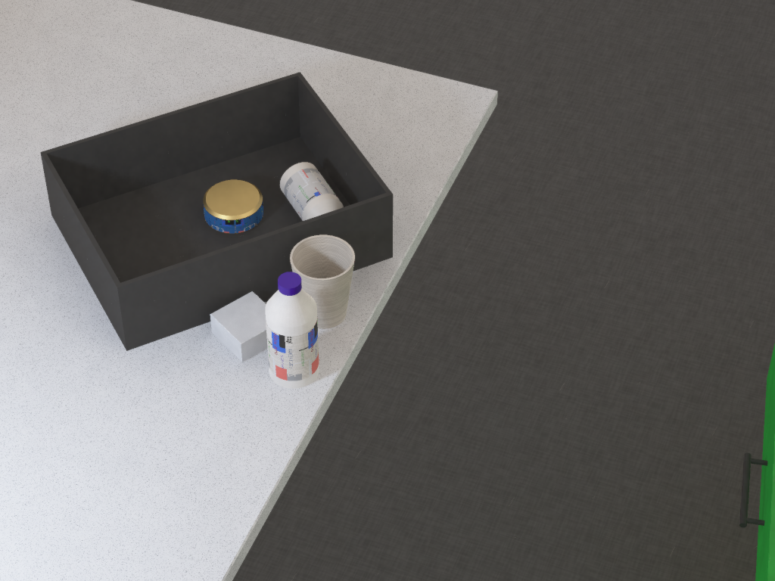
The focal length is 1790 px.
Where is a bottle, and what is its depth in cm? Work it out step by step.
Position in the image: (308, 191)
Endpoints: (291, 204), (325, 181)
Size in the image = sqrt((325 - 291)^2 + (204 - 181)^2) = 41 px
Actual size: about 5.9 cm
Depth = focal length * actual size / size in the image = 1790 * 5.9 / 41 = 257.6 cm
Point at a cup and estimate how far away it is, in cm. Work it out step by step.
Position in the image: (325, 275)
Endpoints: (311, 236), (346, 313)
Size in the image = sqrt((346 - 311)^2 + (313 - 236)^2) = 85 px
Actual size: about 11.4 cm
Depth = focal length * actual size / size in the image = 1790 * 11.4 / 85 = 240.1 cm
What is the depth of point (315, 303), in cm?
229.0
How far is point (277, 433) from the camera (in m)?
2.294
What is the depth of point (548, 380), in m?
3.299
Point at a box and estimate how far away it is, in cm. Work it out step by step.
Position in the image: (241, 326)
Endpoints: (231, 303), (258, 352)
Size in the image = sqrt((258 - 231)^2 + (352 - 303)^2) = 56 px
Actual size: about 7.8 cm
Depth = focal length * actual size / size in the image = 1790 * 7.8 / 56 = 249.3 cm
